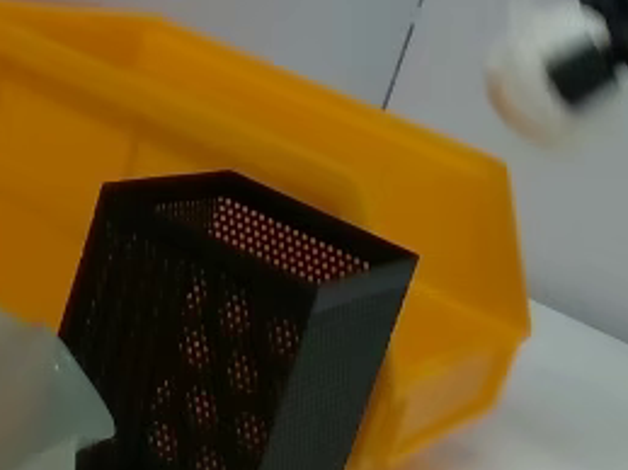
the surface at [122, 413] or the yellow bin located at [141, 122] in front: The surface at [122, 413]
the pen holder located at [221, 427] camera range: 40.3cm
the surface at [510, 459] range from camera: 63.0cm
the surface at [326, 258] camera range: 46.1cm
